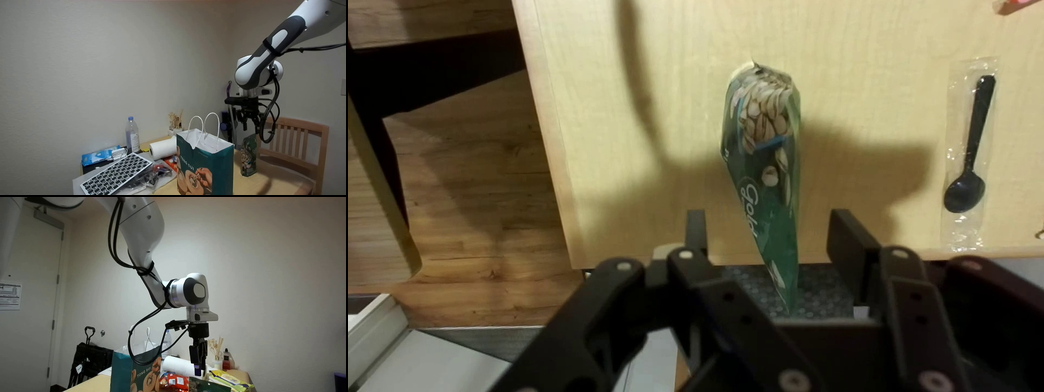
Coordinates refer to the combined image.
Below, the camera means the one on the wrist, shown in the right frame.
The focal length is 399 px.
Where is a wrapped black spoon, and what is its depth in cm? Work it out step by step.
Location: (970, 169)
Edge pixels: (946, 152), (989, 155)
Size in the image = sqrt((989 - 946)^2 + (155 - 152)^2) = 43 px
True size: about 4.2 cm
Depth = focal length * true size / size in the image = 399 * 4.2 / 43 = 39.0 cm
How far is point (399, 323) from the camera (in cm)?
151.5
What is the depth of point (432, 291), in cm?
148.1
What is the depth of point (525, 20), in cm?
34.9
